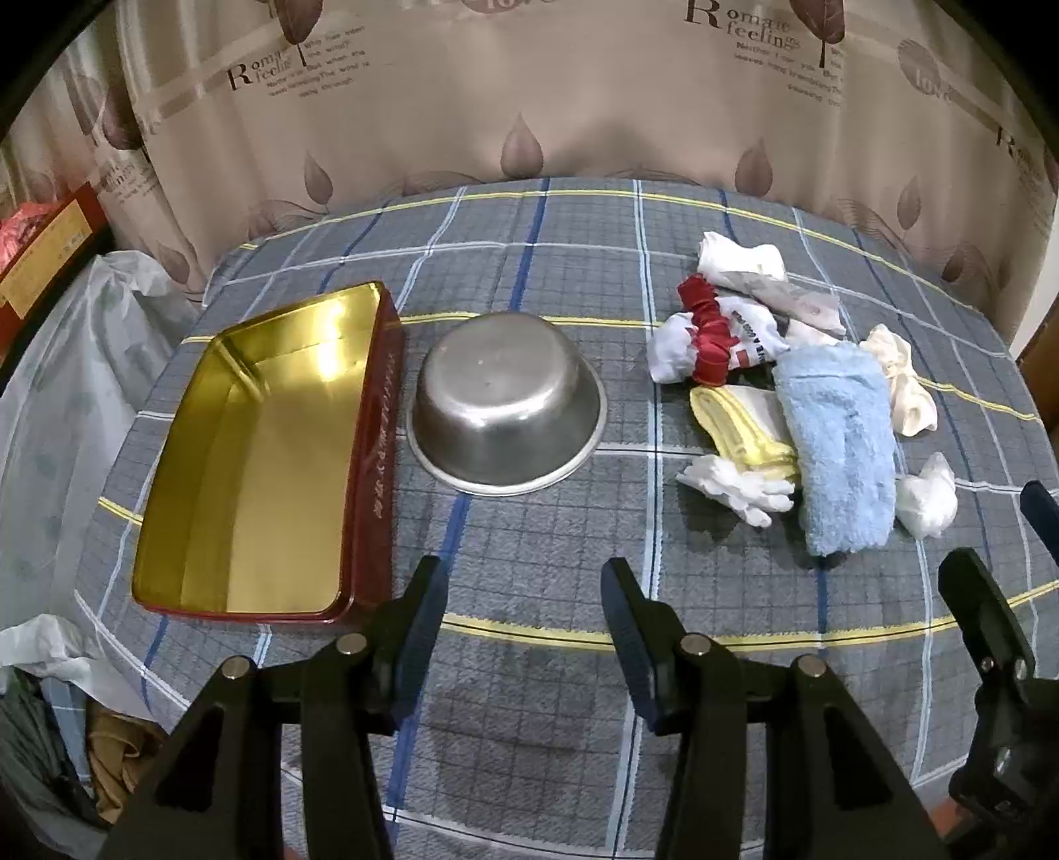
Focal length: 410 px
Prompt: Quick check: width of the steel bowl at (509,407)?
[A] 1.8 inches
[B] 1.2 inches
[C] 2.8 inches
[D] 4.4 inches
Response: D

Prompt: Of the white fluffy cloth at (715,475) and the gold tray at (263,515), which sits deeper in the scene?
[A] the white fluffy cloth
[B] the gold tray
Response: B

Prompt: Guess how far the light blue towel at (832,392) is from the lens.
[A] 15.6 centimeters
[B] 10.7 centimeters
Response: A

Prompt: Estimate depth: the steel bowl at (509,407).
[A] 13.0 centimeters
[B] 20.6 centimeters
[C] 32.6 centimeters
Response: B

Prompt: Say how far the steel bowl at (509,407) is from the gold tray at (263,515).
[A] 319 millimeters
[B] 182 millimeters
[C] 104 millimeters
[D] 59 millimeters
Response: B

